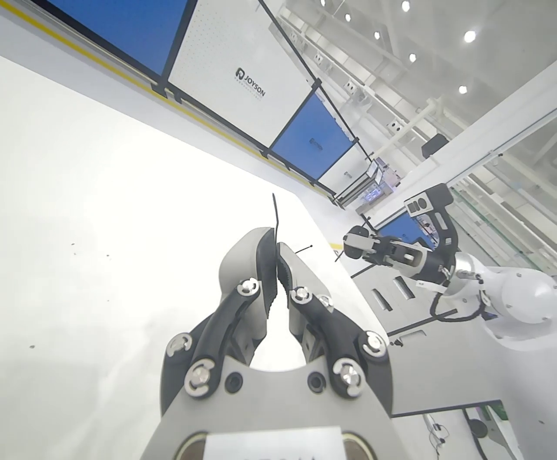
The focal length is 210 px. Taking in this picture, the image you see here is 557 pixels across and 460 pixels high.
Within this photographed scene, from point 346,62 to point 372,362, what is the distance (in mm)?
6036

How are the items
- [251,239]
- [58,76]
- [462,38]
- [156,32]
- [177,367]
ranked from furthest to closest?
[462,38], [156,32], [58,76], [251,239], [177,367]

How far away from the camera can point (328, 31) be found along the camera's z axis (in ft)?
14.275

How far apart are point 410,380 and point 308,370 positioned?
1234 mm

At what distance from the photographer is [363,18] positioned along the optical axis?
12.253 ft

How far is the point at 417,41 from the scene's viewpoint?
3.217 metres

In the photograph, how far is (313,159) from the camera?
9.673 feet

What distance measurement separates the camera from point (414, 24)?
3.058 m

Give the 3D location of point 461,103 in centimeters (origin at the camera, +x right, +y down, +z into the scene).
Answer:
(318.9, -239.6, 326.6)

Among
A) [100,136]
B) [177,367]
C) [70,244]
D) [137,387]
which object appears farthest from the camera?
[100,136]

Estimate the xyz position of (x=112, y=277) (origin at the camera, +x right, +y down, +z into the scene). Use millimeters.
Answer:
(-165, 34, 198)

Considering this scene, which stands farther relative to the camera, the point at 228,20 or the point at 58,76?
the point at 228,20

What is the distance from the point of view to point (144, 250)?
236mm

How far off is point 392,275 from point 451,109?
4.431 metres

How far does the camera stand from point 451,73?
309.1cm

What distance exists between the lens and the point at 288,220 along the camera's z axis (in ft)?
1.870

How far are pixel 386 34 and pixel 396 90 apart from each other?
100.7cm

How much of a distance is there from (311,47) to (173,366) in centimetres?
595.2

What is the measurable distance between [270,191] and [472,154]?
3614 millimetres

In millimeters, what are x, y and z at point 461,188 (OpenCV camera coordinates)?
(3535, -1043, 3689)

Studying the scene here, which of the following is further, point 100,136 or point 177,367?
point 100,136

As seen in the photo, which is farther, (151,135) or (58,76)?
(58,76)

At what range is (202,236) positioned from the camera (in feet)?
1.026
